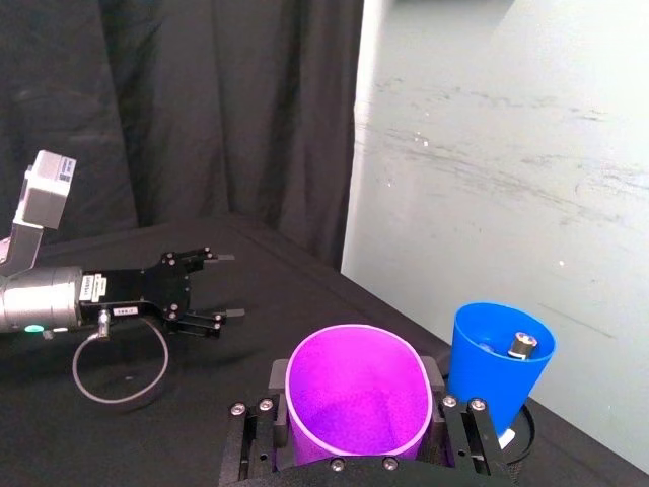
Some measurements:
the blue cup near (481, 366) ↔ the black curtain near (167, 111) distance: 0.73 m.
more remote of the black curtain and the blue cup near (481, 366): The black curtain.
